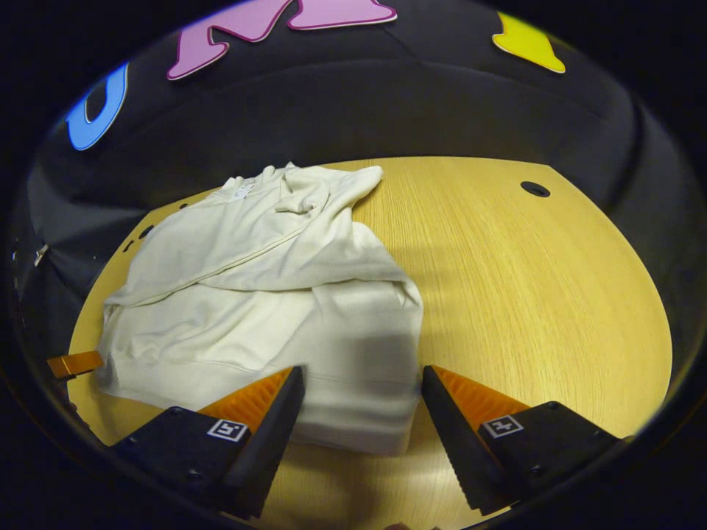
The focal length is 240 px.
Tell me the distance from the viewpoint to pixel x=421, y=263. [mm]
Around 224 millimetres.
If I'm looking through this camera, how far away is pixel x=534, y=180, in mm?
It's 312 millimetres away.
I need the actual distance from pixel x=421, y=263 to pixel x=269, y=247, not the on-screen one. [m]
Estimated: 0.169 metres.
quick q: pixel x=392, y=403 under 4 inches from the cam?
No
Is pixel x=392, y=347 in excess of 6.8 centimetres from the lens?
Yes
